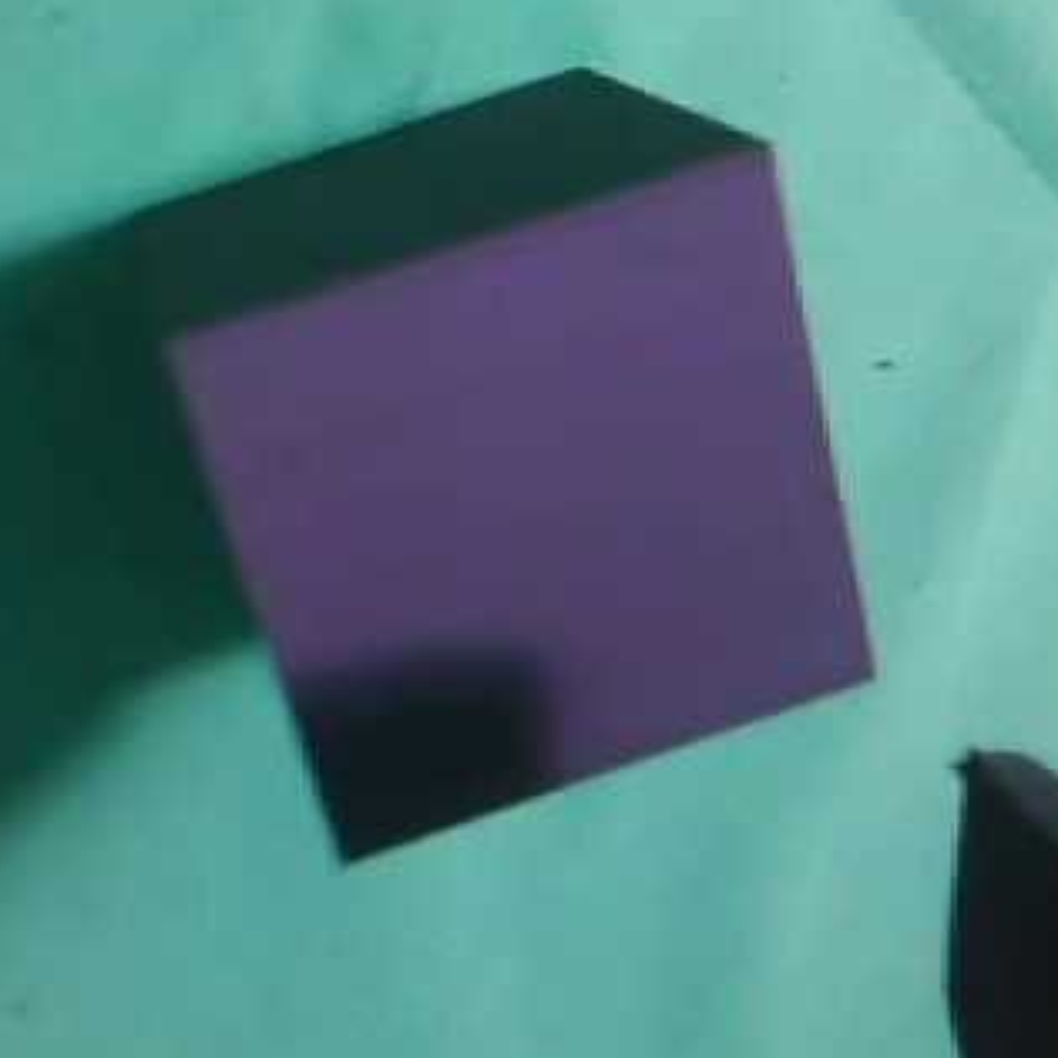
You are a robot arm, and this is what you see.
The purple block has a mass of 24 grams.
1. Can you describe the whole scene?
A box-shaped object with a purple face sits on a wrinkled teal, cloth-like surface. Its other visible side is in dark shade, and a shadow stretches off to the left. A dark object, possibly part of the gripper, pokes in at the lower right edge.
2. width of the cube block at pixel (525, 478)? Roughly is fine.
58 millimeters.
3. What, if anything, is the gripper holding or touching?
The gripper does not appear to be holding or touching anything in view.
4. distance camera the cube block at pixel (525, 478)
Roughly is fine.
157 millimeters.
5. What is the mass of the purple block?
The purple block has a mass of 24 grams.
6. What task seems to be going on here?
Possibly approaching a block to pick up
